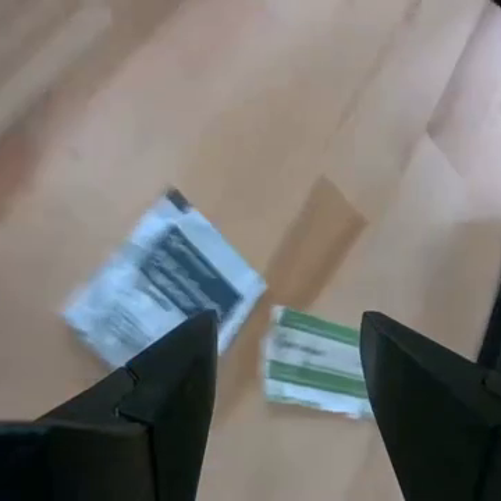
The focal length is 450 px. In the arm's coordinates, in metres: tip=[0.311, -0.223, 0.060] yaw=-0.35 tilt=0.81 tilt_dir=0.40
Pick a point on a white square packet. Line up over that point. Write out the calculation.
White square packet: pixel (163, 283)
Where the gripper would land: (184, 332)
Error right in the image ≈ -0.009 m
Error up in the image ≈ 0.016 m
Image right, in the arm's axes = (cos(yaw), sin(yaw)) = (cos(-0.35), sin(-0.35)) = (0.939, -0.343)
Image up, in the arm's axes = (-sin(yaw), cos(yaw)) = (0.343, 0.939)
Move = error right × image right + error up × image up = -0.009 × (0.939, -0.343) + 0.016 × (0.343, 0.939) = (-0.003, 0.018) m
New position = tip + move = (0.311, -0.223) + (-0.003, 0.018) = (0.308, -0.205) m
Length of the move = √((-0.003)² + 0.018²) = 0.018 m
Lined up before the move (within 0.02 m)? 0.018 < 0.02, so yes
